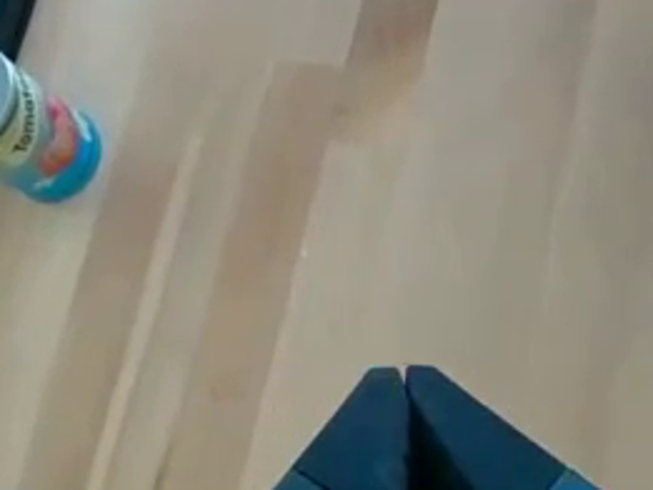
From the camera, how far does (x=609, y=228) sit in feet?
1.463

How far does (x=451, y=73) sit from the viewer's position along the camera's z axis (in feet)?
1.615

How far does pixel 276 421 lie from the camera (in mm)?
466

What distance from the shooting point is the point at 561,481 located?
0.236 feet

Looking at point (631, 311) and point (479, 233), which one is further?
point (479, 233)

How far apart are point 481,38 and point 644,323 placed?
193mm

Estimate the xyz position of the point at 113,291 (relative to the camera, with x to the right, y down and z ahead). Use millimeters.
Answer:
(-135, 29, 513)

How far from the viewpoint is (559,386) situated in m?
0.432

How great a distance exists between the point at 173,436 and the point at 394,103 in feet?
0.789

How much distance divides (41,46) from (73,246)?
0.155 meters

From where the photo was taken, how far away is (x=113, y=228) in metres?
0.524

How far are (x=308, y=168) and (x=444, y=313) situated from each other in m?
0.123

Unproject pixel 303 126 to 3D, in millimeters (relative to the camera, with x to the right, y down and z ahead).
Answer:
(-14, -74, 509)

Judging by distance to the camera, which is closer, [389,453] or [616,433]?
[389,453]

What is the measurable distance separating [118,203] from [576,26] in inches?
11.99

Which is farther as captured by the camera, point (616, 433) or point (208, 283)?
point (208, 283)

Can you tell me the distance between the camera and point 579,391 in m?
0.429

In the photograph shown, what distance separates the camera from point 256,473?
46.1cm

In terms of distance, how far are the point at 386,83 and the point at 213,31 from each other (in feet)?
0.417

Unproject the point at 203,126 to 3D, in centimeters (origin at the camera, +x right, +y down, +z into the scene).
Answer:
(-8.0, -7.7, 52.7)

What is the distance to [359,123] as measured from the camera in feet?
1.639

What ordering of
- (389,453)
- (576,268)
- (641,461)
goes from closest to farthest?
(389,453)
(641,461)
(576,268)

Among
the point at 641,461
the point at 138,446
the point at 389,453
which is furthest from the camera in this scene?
the point at 138,446
